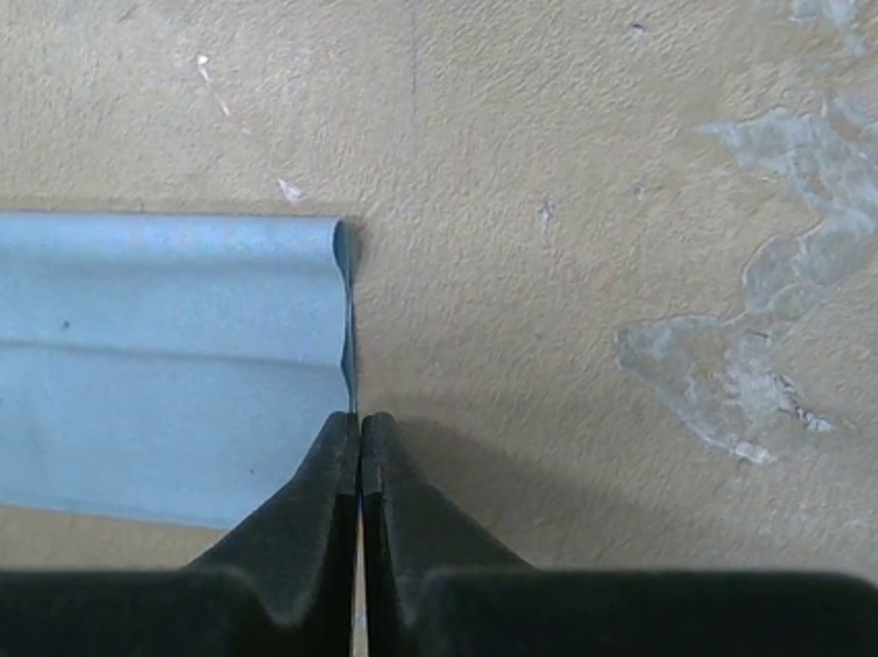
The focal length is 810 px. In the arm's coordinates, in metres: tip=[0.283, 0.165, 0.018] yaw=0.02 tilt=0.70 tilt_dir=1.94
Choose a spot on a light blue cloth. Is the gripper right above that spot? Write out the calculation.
Light blue cloth: at (112, 364)
Going straight down, the gripper lands at: (372, 416)
Gap right in the picture ≈ -0.056 m
Gap up in the picture ≈ 0.007 m
Picture right, in the arm's axes = (cos(yaw), sin(yaw)) = (cos(0.02), sin(0.02)) = (1.000, 0.020)
Picture up, in the arm's axes = (-sin(yaw), cos(yaw)) = (-0.020, 1.000)
Move = gap right · picture right + gap up · picture up = -0.056 · (1.000, 0.020) + 0.007 · (-0.020, 1.000) = (-0.056, 0.006) m
Target = tip + move = (0.283, 0.165) + (-0.056, 0.006) = (0.227, 0.171) m
Distance to move = √((-0.056)² + 0.006²) = 0.056 m
Lined up (within 0.02 m)? 0.056 ≥ 0.02, so no
